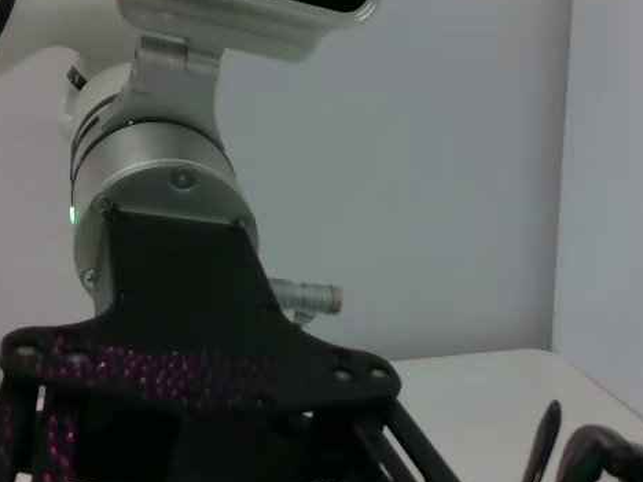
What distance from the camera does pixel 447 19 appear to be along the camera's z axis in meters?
0.708

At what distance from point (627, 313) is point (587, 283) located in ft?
0.200

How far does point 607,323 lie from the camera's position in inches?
28.19

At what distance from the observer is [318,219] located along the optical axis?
0.729 meters

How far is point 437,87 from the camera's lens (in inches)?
28.48

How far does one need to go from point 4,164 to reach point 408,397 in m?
0.382

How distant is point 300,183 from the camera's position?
2.352ft

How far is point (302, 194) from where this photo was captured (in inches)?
28.35

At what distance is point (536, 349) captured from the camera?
820 millimetres

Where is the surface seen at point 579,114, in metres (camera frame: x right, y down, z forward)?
(0.226, -0.111, 0.732)

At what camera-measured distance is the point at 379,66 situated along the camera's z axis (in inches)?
27.76

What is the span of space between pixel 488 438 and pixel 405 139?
0.263m

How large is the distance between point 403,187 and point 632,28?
0.738 feet

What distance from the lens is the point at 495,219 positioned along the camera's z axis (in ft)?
2.539

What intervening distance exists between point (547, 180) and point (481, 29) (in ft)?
0.515

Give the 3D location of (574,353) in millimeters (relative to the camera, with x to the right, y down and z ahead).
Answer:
(236, 105, 773)

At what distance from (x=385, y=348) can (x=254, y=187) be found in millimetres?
202

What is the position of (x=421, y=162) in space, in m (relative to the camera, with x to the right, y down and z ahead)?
(0.089, -0.070, 0.740)
